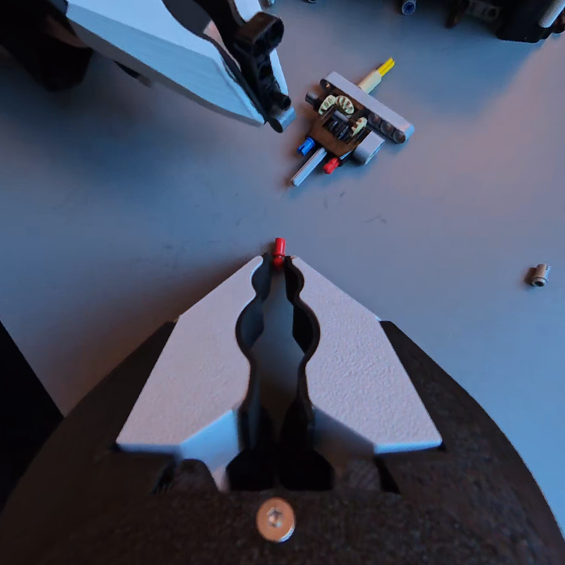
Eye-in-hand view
**Farther one, the spot at pixel (83,493) or the spot at pixel (487,43)?**
The spot at pixel (487,43) is deeper.

**Tell me how far into the scene the spot at pixel (509,262) sits, measured from the camera.**
The spot at pixel (509,262) sits about 15.3 cm away.

**What's the depth of the spot at pixel (370,471) in this frame?**
About 5.8 cm.

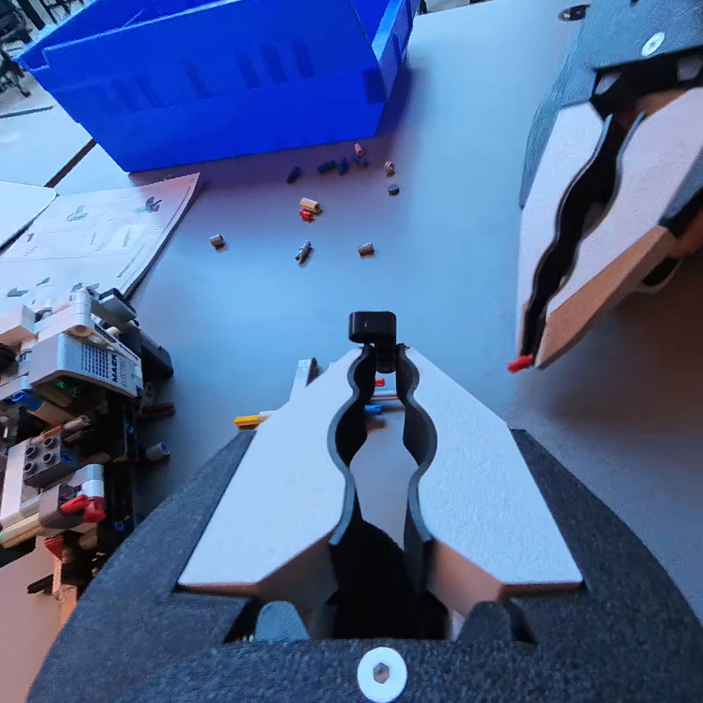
**Farther one, the instruction sheets @ (80,238) or the blue plastic bin @ (231,66)?**
The instruction sheets is deeper.

**Tell me how far into the scene the spot at pixel (402,139) sits, measured from the camera.**
The spot at pixel (402,139) sits about 34.6 cm away.

**What's the depth of the spot at pixel (635,366) in this frame?**
About 16.9 cm.

